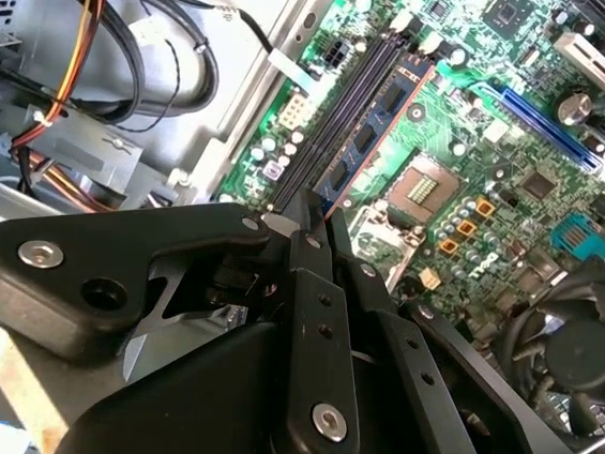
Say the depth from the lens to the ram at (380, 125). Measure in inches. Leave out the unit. 6.6
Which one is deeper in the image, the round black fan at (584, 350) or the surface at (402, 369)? round black fan at (584, 350)
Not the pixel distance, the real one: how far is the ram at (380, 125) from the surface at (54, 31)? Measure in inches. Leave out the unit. 8.5
